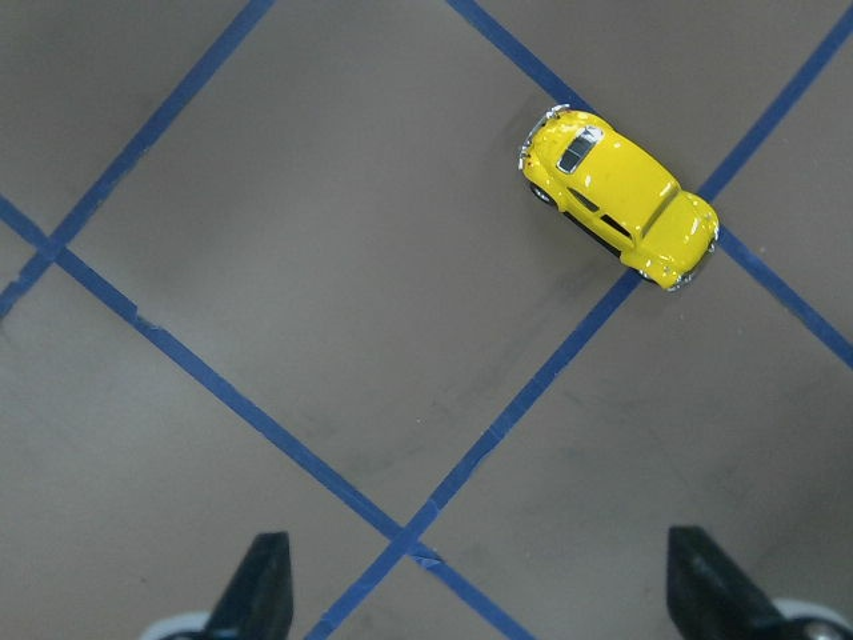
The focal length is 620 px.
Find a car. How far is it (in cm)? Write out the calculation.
Pixel: (581, 167)
Endpoints: (533, 130), (703, 260)
Apparent span = sqrt((703 - 533)^2 + (260 - 130)^2) = 214 px
Physical span ≈ 11.1 cm
Depth = focal length * physical span / apparent span = 620 * 11.1 / 214 = 32.2 cm
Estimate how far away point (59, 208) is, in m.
0.325
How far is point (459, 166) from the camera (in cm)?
33.1
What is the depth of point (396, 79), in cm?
32.7
